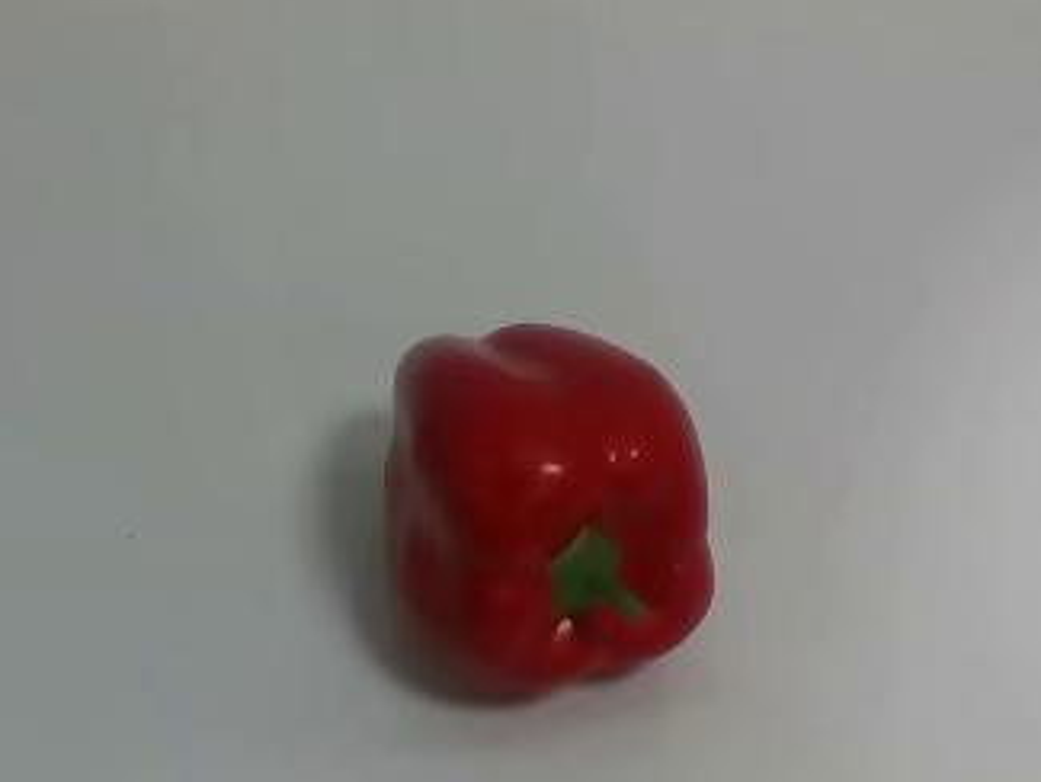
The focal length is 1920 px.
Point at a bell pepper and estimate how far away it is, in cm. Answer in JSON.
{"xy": [549, 488], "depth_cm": 41.8}
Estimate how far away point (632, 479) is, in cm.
42.3
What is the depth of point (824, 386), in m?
0.516
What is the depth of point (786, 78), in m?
0.599
